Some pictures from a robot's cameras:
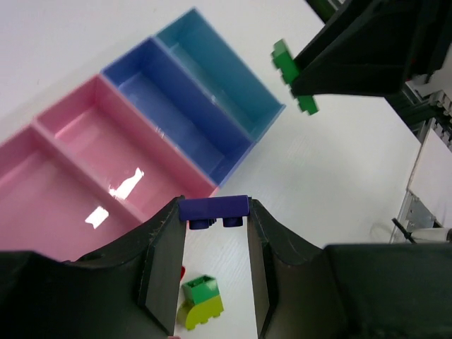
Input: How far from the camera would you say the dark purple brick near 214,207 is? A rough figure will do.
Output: 5in.
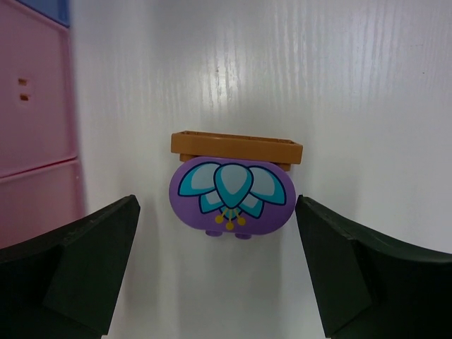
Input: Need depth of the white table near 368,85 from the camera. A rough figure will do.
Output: 6in.
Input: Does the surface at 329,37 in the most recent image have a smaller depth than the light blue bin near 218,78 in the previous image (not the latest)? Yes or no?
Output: Yes.
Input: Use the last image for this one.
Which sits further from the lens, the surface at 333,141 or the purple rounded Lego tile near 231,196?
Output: The surface at 333,141.
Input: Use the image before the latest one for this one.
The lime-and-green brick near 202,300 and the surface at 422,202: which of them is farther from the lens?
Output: The surface at 422,202.
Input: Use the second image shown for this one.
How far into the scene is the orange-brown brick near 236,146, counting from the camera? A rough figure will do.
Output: 5in.
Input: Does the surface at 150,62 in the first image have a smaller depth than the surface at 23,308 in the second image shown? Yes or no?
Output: No.
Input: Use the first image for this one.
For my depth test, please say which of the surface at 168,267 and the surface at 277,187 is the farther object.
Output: The surface at 277,187.
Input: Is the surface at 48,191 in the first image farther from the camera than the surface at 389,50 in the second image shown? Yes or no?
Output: Yes.
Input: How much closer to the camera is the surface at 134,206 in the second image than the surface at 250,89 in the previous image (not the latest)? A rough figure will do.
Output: 9in.
